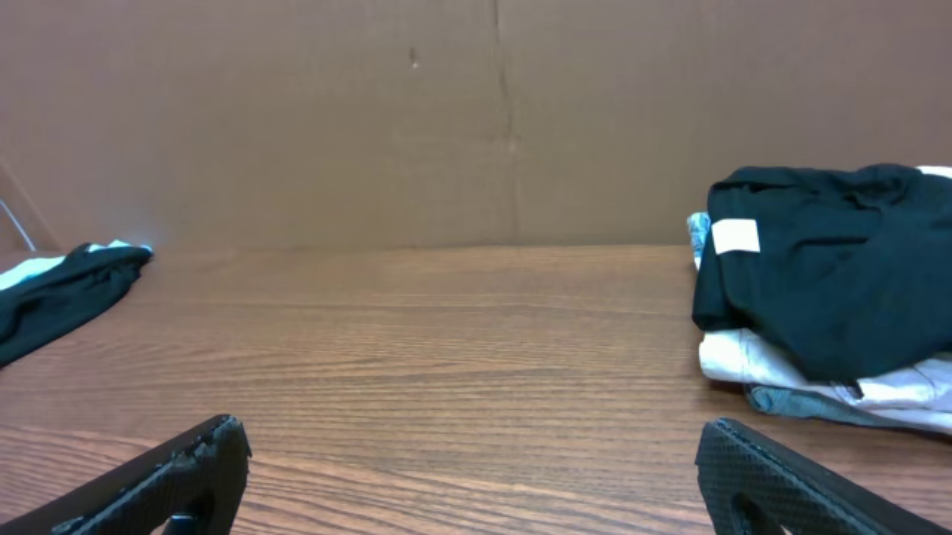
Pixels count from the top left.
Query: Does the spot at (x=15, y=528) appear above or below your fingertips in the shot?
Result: below
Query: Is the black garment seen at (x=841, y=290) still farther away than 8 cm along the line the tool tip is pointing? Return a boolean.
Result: true
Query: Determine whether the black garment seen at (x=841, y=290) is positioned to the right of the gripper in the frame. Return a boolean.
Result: true
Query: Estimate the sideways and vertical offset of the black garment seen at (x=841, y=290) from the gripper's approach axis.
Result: right: 22.7 cm, down: 6.5 cm
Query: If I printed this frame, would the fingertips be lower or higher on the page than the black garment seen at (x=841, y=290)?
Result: lower
